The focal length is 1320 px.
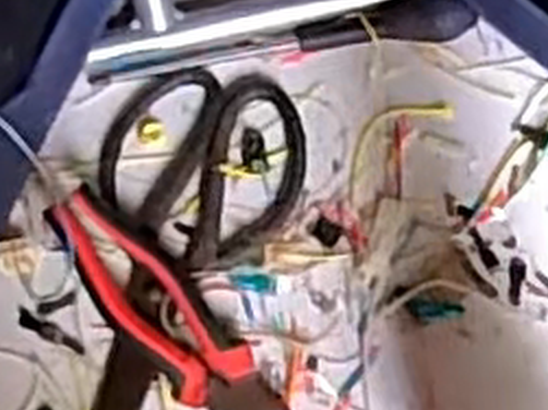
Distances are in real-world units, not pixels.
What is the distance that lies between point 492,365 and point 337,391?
0.271 ft

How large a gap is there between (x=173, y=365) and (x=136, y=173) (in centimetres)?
11.9

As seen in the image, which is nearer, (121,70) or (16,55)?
(16,55)

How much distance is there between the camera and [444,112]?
746 mm

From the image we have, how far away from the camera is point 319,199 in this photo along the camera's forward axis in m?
0.73

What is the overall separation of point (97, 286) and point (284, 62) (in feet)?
0.57

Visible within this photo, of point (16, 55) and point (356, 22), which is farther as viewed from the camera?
point (356, 22)

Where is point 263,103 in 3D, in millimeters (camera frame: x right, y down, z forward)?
(-6, -58, 749)

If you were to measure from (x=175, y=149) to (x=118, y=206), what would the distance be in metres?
0.05

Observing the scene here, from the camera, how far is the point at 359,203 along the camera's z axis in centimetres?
72.6

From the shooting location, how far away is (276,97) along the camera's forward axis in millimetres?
751

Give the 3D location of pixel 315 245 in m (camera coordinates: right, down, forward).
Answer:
(0.023, 0.022, 0.718)

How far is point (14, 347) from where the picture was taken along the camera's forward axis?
0.71 meters

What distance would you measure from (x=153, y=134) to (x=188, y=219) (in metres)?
0.05

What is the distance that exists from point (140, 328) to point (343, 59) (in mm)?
197

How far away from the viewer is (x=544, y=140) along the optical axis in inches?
28.87

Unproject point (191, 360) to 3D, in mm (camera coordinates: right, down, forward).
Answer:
(-42, 80, 677)

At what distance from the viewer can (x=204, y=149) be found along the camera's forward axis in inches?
29.17

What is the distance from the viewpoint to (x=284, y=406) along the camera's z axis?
68.5 centimetres

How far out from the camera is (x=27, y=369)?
70.7 cm
